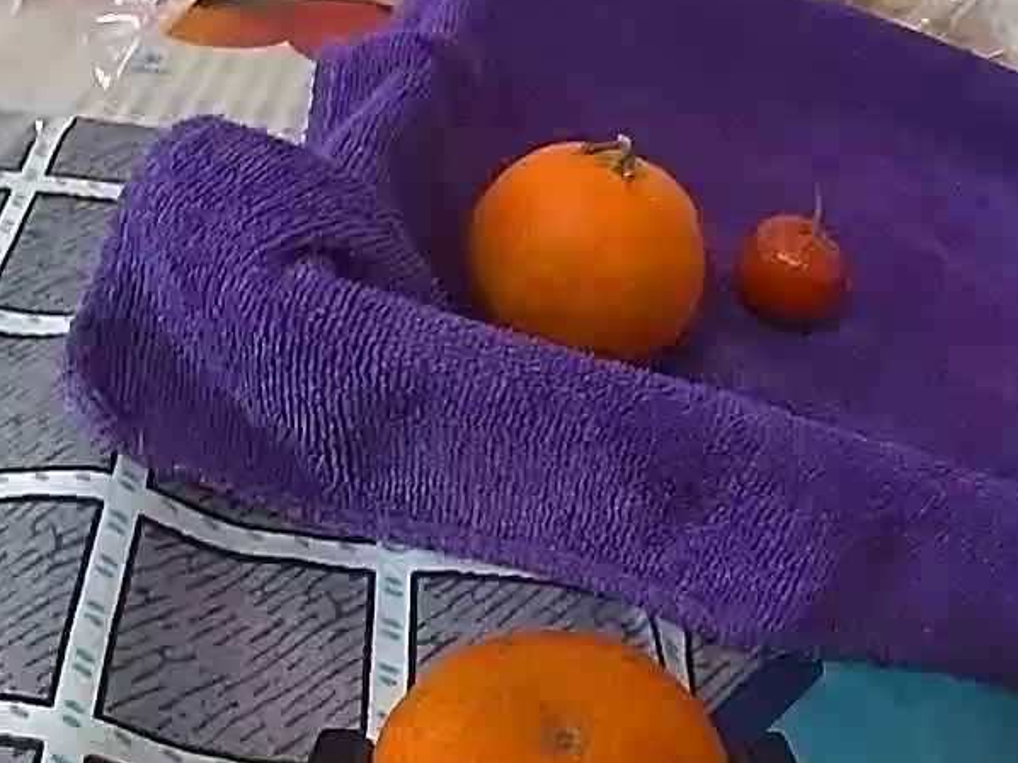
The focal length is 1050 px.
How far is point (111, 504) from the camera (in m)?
0.144
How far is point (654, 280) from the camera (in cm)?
17.3
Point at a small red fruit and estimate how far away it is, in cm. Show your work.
Location: (789, 266)
Opposite edges: (734, 269), (845, 269)
Size in pixels = 845 - 734 = 111 px
Real size ≈ 2.3 cm
Depth = focal length × real size / size in pixels = 1050 × 2.3 / 111 = 21.8 cm
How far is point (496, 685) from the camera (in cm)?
10.9
